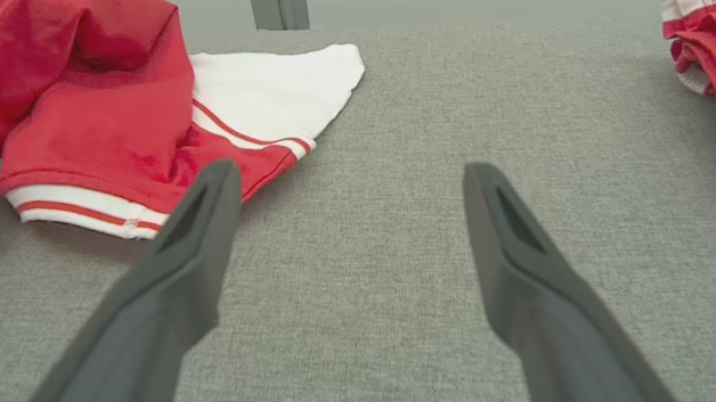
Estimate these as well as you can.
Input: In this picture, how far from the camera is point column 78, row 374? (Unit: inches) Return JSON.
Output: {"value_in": 2.6}
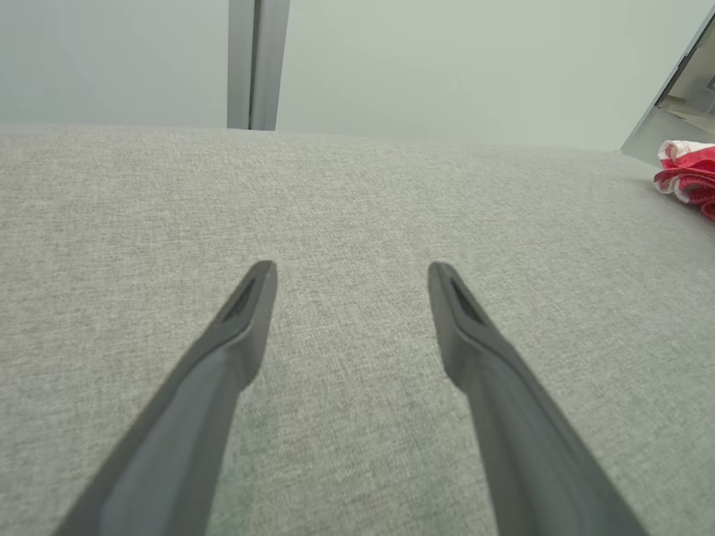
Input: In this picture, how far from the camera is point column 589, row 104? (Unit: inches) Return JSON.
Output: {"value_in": 33.3}
